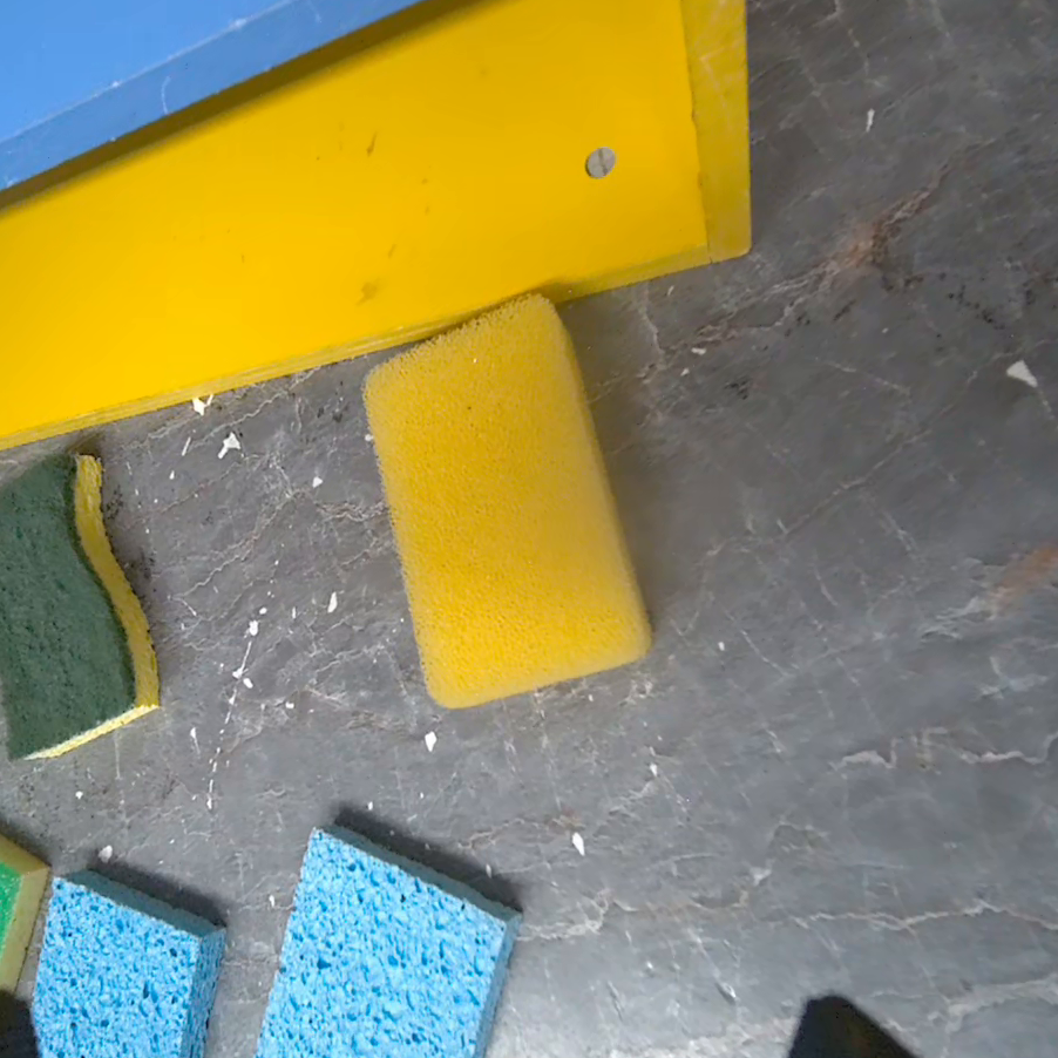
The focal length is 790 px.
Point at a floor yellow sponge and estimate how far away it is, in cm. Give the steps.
Pixel: (506, 509)
Edges: (450, 330), (546, 685)
Span in the image = sqrt((546 - 450)^2 + (685 - 330)^2) = 368 px
Actual span: about 11.2 cm
Depth = focal length * actual span / span in the image = 790 * 11.2 / 368 = 24.0 cm
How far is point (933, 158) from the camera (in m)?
0.23
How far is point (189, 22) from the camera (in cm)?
16.1
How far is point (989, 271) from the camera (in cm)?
22.4
